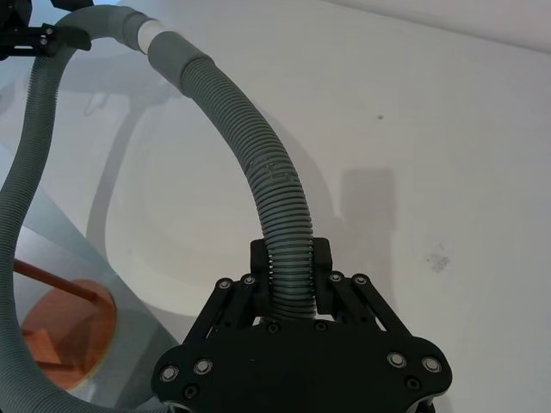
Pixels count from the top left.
[INFO] closer one (point (173, 310), point (253, 175)): point (253, 175)
[INFO] point (464, 114) depth from viewpoint (centimeters): 33.6
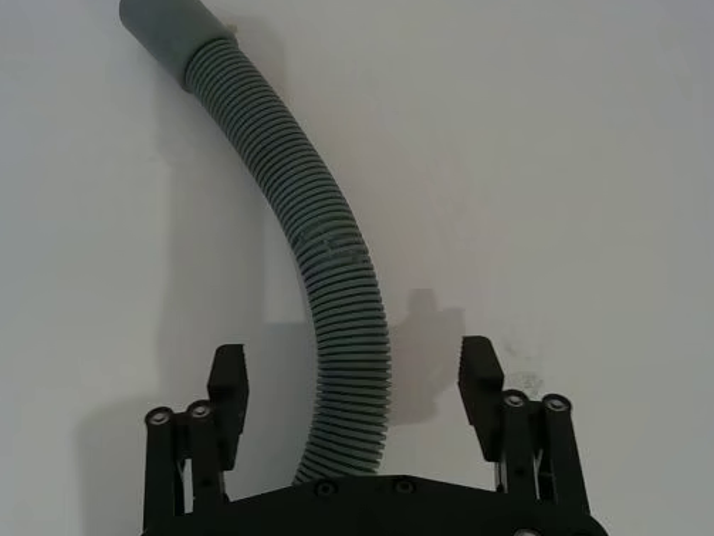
[INFO] closer one (point (320, 451), point (446, 3)): point (320, 451)
[INFO] point (703, 221) depth from viewpoint (centimeters): 19.4
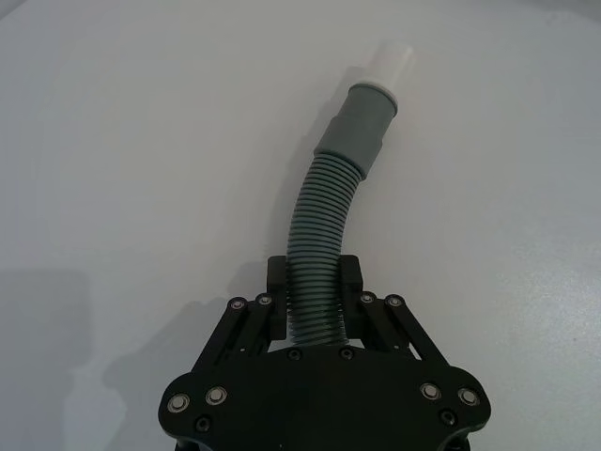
[INFO] closer one (point (396, 378), point (264, 67)): point (396, 378)
[INFO] point (15, 214) depth from viewpoint (centimeters): 15.0
